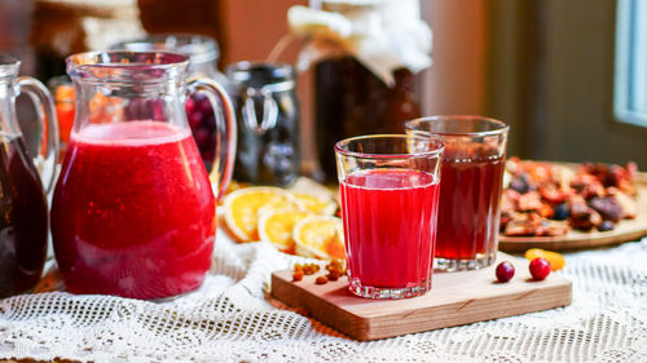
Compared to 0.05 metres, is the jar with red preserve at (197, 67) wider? Yes.
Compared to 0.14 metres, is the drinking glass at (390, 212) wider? No.
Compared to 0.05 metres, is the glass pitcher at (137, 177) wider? Yes.
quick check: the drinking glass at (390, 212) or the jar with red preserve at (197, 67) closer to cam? The drinking glass.
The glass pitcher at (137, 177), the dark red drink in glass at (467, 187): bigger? The glass pitcher.
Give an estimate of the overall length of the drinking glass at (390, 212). 0.106 metres.
